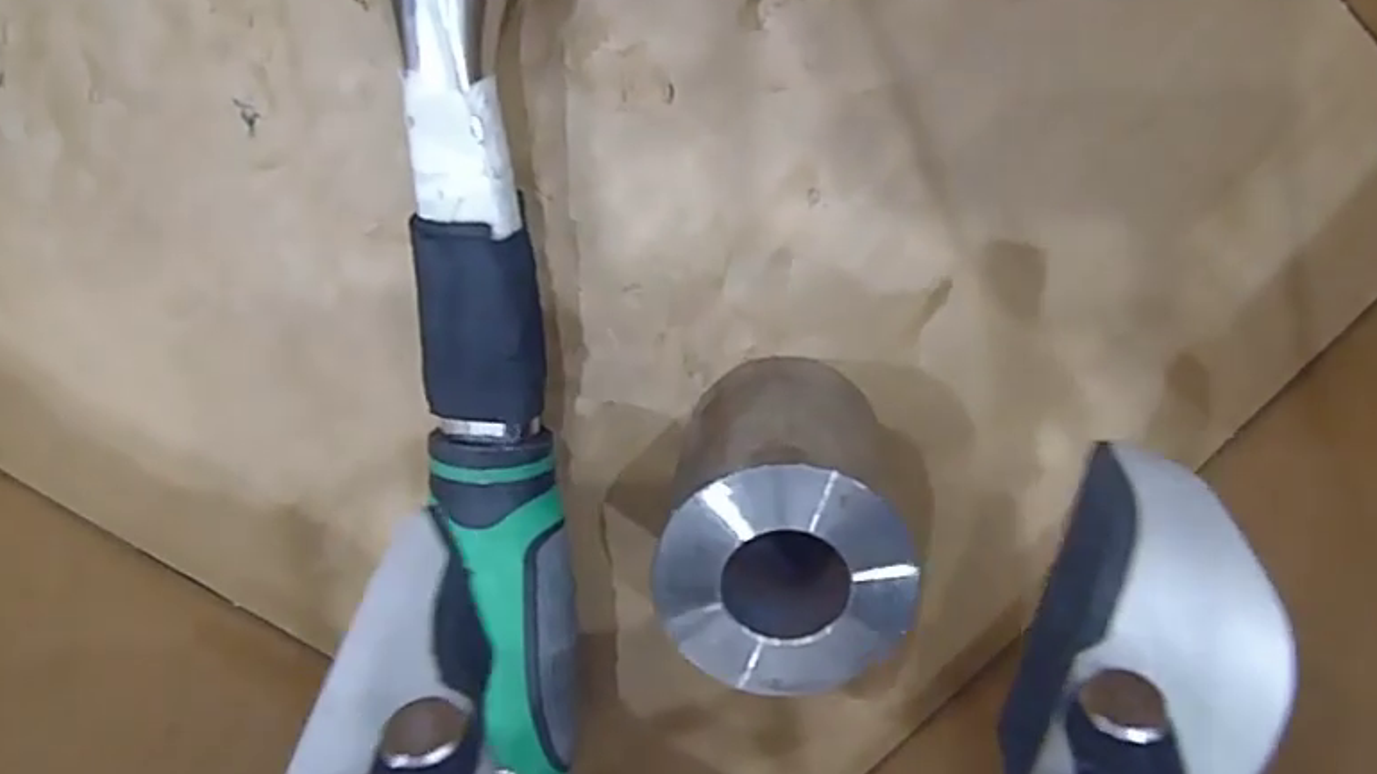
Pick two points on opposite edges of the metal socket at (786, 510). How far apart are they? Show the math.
Real size ≈ 5.8 cm
Endpoints: (786, 358), (786, 694)
Size in pixels = 694 − 358 = 336 px
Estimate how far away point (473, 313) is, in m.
0.14
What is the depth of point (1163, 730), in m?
0.08
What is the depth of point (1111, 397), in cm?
16.9
